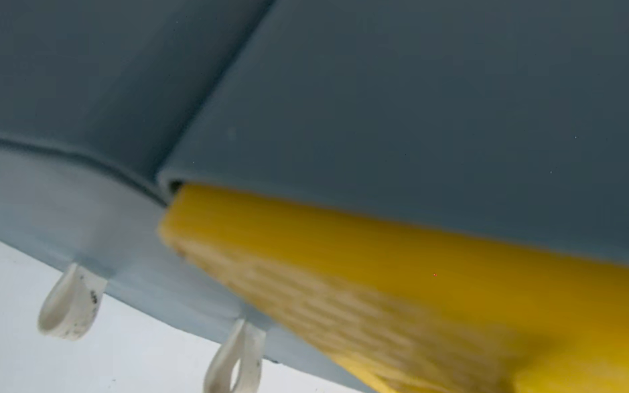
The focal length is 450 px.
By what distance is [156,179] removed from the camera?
0.224 feet

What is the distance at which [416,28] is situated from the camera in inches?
2.29

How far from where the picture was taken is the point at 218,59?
77mm

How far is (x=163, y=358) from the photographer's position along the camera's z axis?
0.952 feet

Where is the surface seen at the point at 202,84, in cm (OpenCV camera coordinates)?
(-1.6, -1.6, 7.5)

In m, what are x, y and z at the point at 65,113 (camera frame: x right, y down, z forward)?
(-0.033, -0.011, 0.074)

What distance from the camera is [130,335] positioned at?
0.269 m

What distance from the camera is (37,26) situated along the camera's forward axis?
90 mm

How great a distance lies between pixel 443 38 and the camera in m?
0.055

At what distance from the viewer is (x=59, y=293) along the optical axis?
185mm

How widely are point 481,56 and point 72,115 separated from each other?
57 mm

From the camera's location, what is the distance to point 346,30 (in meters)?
0.064

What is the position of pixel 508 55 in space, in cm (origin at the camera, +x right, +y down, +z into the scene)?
(2.3, -1.6, 5.0)
